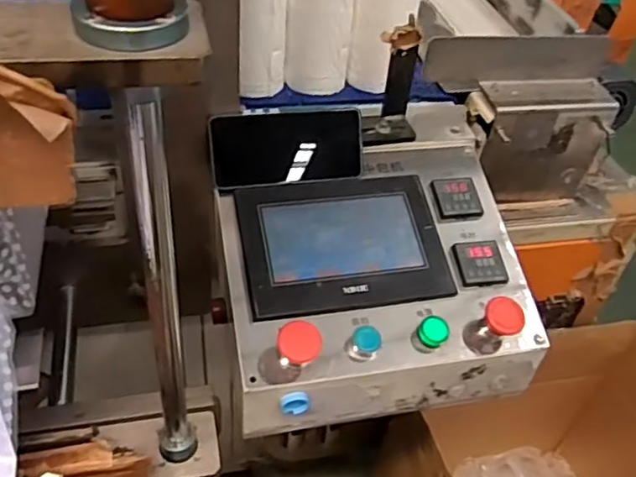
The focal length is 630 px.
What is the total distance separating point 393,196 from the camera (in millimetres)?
683

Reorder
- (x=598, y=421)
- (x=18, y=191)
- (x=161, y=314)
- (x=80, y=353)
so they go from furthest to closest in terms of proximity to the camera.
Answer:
(x=598, y=421) > (x=80, y=353) > (x=161, y=314) > (x=18, y=191)

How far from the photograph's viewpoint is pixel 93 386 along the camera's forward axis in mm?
850

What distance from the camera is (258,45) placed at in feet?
2.38

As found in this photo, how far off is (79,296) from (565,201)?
0.68 m

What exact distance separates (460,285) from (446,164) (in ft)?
0.53

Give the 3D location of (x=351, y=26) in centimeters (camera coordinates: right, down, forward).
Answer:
(4.1, -25.6, 76.1)

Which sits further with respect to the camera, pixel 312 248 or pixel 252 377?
pixel 312 248

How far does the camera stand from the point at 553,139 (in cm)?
82.7

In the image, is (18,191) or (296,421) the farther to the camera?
(296,421)

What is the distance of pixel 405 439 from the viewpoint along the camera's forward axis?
0.99 meters

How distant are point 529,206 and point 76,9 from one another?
0.74 meters

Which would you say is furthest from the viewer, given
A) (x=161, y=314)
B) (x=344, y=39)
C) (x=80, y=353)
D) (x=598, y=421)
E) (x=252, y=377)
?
(x=598, y=421)

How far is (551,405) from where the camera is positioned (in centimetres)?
129.4

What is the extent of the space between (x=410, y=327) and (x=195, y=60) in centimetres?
39.3

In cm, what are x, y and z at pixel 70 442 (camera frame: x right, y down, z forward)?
(-20.1, 16.5, 51.1)

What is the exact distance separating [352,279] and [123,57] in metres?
0.39

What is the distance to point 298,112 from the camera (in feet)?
2.16

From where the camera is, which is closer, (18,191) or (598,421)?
(18,191)

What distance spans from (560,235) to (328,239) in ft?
1.40

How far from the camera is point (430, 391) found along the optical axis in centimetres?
63.4

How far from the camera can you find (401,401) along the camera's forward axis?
0.64 m

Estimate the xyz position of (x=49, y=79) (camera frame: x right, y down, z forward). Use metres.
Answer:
(-0.119, -0.070, 0.277)
